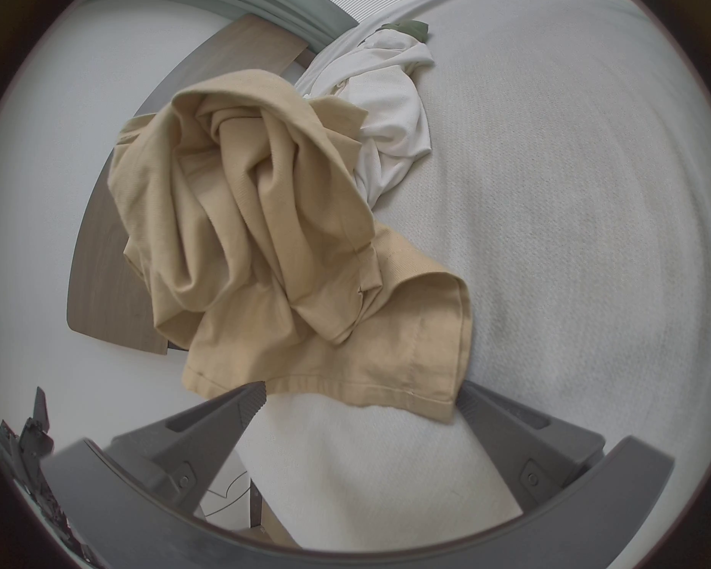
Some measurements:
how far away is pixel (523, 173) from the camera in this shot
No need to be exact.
7 cm
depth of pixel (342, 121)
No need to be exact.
10 cm
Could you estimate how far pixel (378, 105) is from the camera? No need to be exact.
10 cm
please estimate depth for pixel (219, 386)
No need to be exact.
9 cm
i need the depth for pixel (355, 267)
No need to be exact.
11 cm
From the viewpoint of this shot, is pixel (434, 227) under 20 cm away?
yes
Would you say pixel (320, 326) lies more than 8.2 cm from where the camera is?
yes
